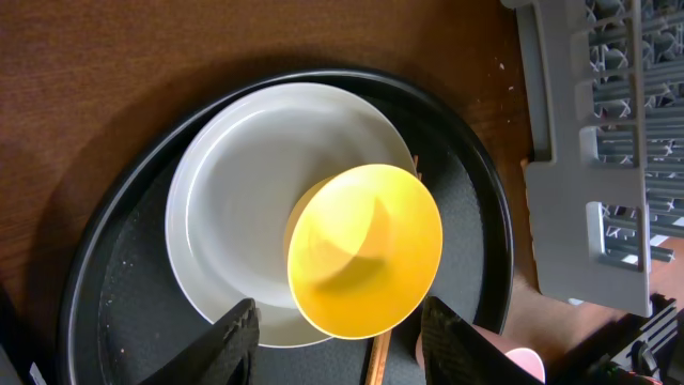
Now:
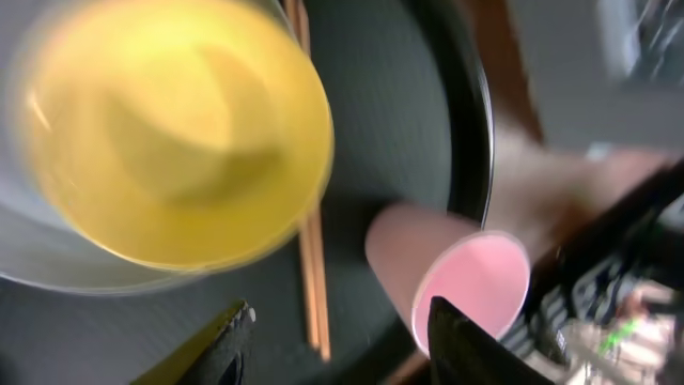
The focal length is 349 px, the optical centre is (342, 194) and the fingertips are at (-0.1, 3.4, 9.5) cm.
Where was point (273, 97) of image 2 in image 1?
[391, 227]
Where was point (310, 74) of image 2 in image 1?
[431, 208]
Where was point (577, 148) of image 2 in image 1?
[563, 296]
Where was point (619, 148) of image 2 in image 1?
[587, 301]
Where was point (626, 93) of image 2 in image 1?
[600, 267]
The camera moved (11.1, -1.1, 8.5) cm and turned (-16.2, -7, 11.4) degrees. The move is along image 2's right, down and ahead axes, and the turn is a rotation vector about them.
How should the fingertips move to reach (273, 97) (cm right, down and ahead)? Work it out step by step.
Match in image 1: (391, 227)
Lens distortion: small
Without the rotation = (391, 227) rotated by (16.2, 7, -11.4) degrees = (432, 112)
Parallax in x = 432 - 273 = 159 px
Pixels from centre = 432 - 342 = 90 px
Depth = (focal length * move right - pixels from centre * move ahead) / parallax = (349 * 11.1 - 90 * 8.5) / 159 = (3873.9 - 765) / 159 = 3108.9 / 159 = 19.6 cm
Right of the camera = (x - centre x) * depth / focal length = (273 - 342) * 19.6 / 349 = -3.9 cm
Down from the camera = (y - centre y) * depth / focal length = (97 - 194) * 19.6 / 349 = -5.4 cm
From the fingertips = (right, down, depth) - fingertips = (-3.9, -5.4, 19.6) - (-0.1, 3.4, 9.5) = (-3.8, -8.8, 10.1) cm
Between the fingers? no
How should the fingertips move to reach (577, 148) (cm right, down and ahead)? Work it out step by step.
Match in image 1: (563, 296)
Lens distortion: small
Without the rotation = (563, 296) rotated by (16.2, 7, -11.4) degrees = (629, 147)
Parallax in x = 629 - 577 = 52 px
Pixels from centre = 629 - 342 = 287 px
Depth = (focal length * move right - pixels from centre * move ahead) / parallax = (349 * 11.1 - 287 * 8.5) / 52 = (3873.9 - 2439.5) / 52 = 1434.4 / 52 = 27.6 cm
Right of the camera ≈ 18.9 cm
Down from the camera ≈ -3.7 cm
From the fingertips = (right, down, depth) - fingertips = (18.9, -3.7, 27.6) - (-0.1, 3.4, 9.5) = (19.0, -7.1, 18.1) cm
Between the fingers? no
